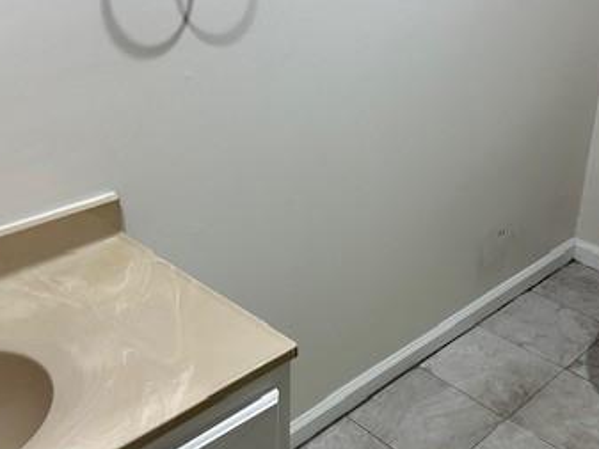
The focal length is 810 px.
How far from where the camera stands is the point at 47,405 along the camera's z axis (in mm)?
1161

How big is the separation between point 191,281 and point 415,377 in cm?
121

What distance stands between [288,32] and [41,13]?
0.53 m

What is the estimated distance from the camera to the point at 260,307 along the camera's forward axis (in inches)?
73.5

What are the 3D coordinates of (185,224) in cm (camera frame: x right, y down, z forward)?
(-22, 0, 162)

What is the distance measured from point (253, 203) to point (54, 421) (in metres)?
0.76

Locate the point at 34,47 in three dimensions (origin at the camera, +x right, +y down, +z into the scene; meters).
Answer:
(-0.41, -0.28, 1.28)

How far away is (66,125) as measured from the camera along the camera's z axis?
1368mm

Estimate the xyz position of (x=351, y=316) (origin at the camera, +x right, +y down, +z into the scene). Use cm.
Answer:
(14, 24, 213)

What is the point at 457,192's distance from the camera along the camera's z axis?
2304 millimetres

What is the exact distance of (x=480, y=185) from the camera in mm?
2383

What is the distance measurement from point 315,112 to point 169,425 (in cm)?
88

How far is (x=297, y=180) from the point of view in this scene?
1808 mm

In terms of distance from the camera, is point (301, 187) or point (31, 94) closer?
point (31, 94)

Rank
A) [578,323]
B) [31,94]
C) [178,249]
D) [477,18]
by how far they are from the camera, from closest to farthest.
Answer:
[31,94], [178,249], [477,18], [578,323]

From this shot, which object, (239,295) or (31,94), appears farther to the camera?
(239,295)

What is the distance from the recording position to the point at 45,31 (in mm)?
1285

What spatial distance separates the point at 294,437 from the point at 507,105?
111cm

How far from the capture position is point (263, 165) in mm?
1720

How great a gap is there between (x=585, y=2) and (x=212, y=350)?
182 cm

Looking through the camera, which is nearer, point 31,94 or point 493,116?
point 31,94

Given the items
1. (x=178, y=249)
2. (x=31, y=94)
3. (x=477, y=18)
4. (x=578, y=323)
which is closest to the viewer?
(x=31, y=94)

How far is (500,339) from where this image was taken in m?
2.57
